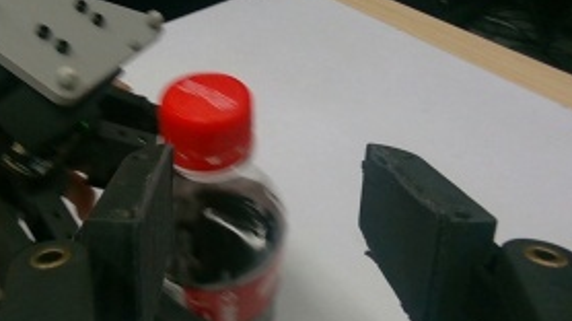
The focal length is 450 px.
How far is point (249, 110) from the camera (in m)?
0.15
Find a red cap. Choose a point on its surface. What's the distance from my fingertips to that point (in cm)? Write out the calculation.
Where the fingertips would meet: pixel (263, 177), depth ≈ 11.2 cm
Red cap: pixel (206, 120), depth ≈ 13.8 cm
Forward = object depth - fingertip depth = 13.8 - 11.2 = 2.6 cm
Right of the fingertips ≈ -1.5 cm
Down from the fingertips ≈ -1.6 cm
Straight-line distance = √(forward² + right² + down²) = √(2.6² + (-1.5)² + (-1.6)²) = 3.4 cm
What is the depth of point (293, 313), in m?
0.29
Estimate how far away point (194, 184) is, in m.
0.15
